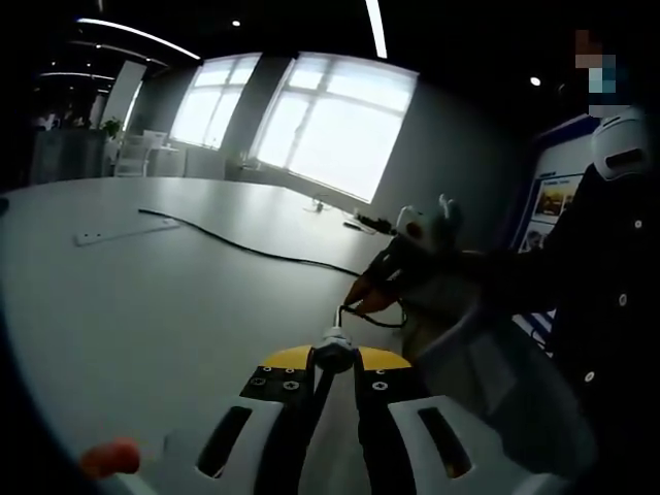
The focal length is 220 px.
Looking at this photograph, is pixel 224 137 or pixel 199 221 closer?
pixel 199 221

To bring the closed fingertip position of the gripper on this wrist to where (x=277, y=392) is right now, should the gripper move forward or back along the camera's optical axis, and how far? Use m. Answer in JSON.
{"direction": "back", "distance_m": 0.045}

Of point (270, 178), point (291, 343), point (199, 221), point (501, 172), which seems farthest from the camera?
point (270, 178)

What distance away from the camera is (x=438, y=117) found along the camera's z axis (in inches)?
74.67

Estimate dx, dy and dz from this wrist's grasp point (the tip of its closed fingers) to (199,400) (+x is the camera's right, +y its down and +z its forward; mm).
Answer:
(-133, 87, 26)

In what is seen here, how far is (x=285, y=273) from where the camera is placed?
46.3 cm

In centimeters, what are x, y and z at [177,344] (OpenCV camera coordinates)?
(-18.0, 11.1, 18.7)

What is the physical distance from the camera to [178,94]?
302.7 cm

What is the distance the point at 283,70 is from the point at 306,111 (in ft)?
3.137

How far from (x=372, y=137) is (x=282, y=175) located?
124.4 cm

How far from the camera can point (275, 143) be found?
8.875ft

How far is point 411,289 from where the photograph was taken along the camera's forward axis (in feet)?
0.909

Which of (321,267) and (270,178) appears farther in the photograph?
(270,178)

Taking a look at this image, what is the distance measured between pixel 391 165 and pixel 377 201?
17.05 inches

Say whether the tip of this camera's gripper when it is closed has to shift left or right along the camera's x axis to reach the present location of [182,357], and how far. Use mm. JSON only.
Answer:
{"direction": "left", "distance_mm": 171}

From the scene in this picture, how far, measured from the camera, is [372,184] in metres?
2.393

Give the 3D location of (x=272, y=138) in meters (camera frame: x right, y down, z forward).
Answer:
(-0.860, -1.550, 2.703)

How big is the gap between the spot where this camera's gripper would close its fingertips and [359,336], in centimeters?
25.4

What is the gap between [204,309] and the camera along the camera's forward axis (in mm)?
261

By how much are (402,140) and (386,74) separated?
1002 millimetres

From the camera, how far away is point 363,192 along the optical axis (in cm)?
245.0

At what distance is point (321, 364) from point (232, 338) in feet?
0.609

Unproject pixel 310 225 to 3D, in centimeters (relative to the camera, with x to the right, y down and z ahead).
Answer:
(-10.3, -10.6, 96.4)

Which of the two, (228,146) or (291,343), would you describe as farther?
(228,146)

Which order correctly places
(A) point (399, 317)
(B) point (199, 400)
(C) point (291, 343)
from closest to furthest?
(B) point (199, 400) → (C) point (291, 343) → (A) point (399, 317)

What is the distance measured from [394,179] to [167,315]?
2341mm

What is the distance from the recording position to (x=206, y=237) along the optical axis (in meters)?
0.461
